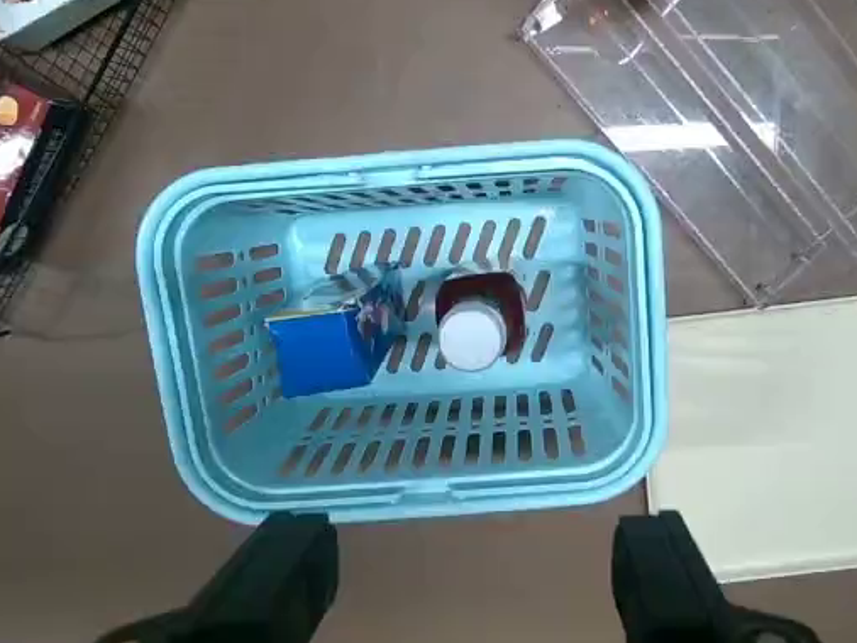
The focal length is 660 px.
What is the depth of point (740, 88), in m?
0.55
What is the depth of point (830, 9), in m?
0.54
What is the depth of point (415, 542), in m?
0.63
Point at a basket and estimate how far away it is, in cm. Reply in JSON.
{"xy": [559, 425], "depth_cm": 50.5}
